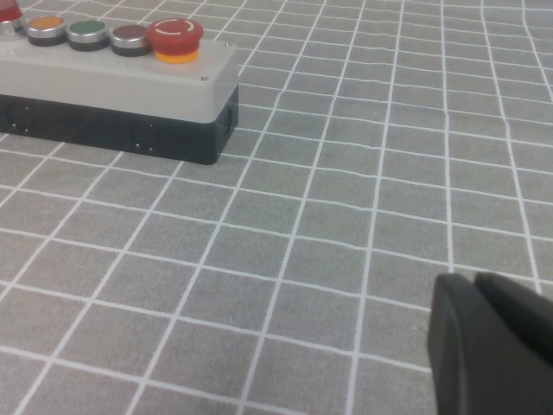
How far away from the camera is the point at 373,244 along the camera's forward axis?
12.75 inches

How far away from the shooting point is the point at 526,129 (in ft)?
1.428

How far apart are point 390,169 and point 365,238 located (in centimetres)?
8.0

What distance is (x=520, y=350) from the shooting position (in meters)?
0.077

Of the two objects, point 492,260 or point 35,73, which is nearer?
point 492,260

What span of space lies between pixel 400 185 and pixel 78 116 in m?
0.239

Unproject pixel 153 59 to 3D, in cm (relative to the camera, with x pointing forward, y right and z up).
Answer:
(36.6, -8.1, 10.8)

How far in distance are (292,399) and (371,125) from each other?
26.0 cm

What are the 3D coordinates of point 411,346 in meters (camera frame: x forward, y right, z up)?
(0.266, 0.072, -0.067)

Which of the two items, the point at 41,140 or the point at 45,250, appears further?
the point at 41,140

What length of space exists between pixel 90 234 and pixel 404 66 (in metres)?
0.354

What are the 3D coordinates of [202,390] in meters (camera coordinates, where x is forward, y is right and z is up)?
(0.245, -0.031, -0.083)

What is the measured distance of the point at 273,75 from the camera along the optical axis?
1.645ft

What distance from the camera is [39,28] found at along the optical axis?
0.375m

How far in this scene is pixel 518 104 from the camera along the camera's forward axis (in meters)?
0.468

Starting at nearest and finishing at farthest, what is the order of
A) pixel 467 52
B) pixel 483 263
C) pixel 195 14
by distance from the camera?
pixel 483 263
pixel 467 52
pixel 195 14

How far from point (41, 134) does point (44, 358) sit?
0.687 ft

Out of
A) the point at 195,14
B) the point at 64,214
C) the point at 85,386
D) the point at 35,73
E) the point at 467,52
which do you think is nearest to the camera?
the point at 85,386

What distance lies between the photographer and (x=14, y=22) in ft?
1.257

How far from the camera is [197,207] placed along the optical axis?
1.141ft

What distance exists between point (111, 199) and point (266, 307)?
140 mm

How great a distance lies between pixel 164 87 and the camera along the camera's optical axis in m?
0.352
